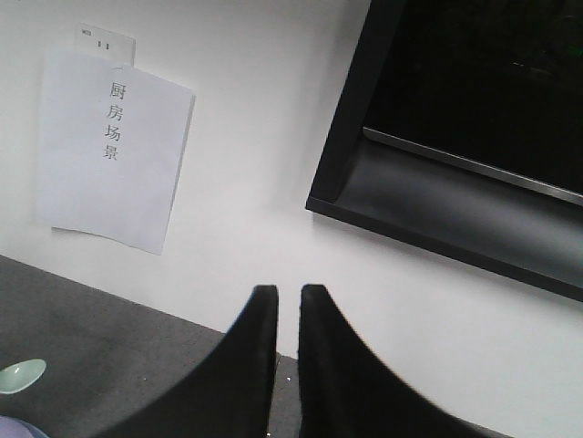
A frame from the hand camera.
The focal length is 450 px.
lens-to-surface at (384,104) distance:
20.4 inches
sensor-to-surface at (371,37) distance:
19.0 inches
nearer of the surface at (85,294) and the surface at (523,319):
The surface at (523,319)
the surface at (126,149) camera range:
26.5 inches
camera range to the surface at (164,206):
27.8 inches
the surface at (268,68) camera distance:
23.4 inches
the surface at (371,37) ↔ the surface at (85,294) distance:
24.5 inches
